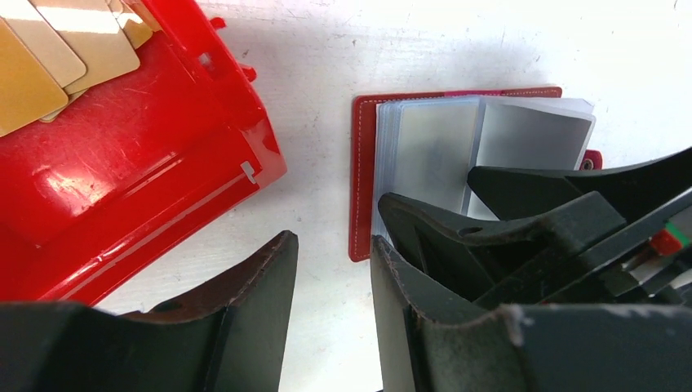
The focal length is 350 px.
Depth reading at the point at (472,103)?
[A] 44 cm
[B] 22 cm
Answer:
[B] 22 cm
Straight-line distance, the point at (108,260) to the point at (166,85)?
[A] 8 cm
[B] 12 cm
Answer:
[A] 8 cm
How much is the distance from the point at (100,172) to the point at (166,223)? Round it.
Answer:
5 cm
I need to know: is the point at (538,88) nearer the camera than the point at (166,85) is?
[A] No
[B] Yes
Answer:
[A] No
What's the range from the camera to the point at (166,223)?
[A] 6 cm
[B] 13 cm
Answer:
[B] 13 cm
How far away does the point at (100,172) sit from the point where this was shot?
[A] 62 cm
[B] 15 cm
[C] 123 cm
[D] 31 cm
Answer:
[B] 15 cm
